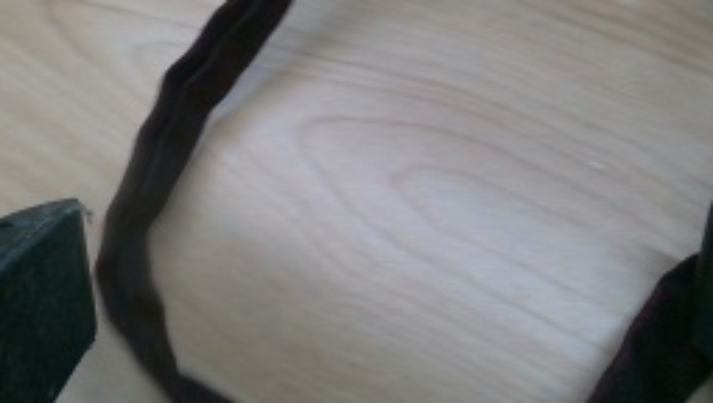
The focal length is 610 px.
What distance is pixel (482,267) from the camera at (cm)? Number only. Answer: 10.7
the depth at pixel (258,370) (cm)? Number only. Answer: 10.5
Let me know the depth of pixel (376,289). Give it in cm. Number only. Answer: 10.8
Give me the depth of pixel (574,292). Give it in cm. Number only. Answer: 10.4
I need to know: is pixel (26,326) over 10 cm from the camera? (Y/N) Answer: N.
